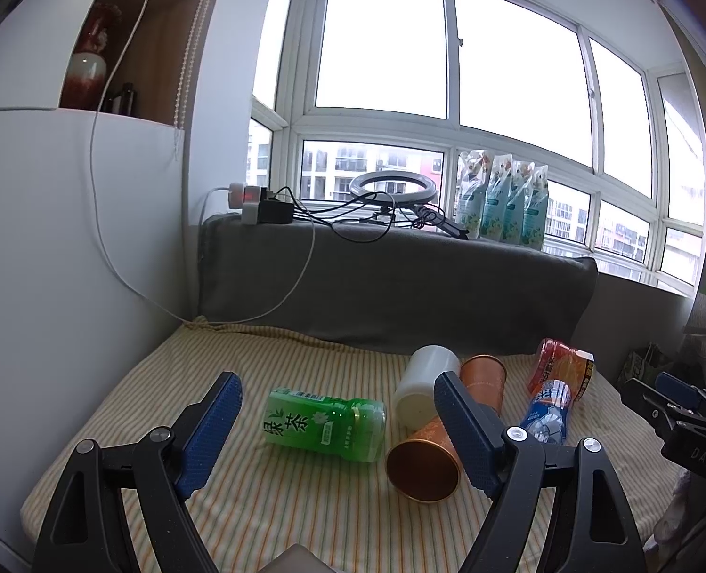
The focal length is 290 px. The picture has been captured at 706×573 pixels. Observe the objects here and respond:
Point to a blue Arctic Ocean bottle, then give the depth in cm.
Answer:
[548, 410], 24.7 cm

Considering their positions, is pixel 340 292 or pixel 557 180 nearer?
pixel 340 292

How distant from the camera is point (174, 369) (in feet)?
1.169

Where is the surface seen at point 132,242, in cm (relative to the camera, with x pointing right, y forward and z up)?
(-35.1, 36.3, 7.6)

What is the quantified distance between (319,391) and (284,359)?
9.1cm

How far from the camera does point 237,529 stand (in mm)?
160

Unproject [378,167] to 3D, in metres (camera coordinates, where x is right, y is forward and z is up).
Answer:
(0.116, 1.212, 0.528)

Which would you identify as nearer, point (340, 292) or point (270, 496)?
point (270, 496)

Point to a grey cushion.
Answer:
(391, 290)

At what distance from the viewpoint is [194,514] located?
0.531 feet

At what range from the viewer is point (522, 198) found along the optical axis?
62.1 cm

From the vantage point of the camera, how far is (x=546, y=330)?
51.7cm

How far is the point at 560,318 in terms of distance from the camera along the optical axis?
1.668ft

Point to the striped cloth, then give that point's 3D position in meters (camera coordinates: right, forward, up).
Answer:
(296,525), at (-0.045, 0.177, -0.199)

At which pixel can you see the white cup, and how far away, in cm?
(424,385), 29.3 cm

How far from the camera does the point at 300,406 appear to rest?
0.258m

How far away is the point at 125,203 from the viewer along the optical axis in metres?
0.332

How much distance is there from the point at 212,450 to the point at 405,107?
4.426 ft

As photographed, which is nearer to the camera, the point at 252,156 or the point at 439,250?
the point at 439,250

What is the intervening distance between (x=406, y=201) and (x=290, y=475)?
2.083ft

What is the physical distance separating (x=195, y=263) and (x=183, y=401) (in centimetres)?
31.0

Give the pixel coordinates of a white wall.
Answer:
(61, 266)

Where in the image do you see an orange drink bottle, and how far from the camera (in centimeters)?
(560, 366), 33.3 centimeters
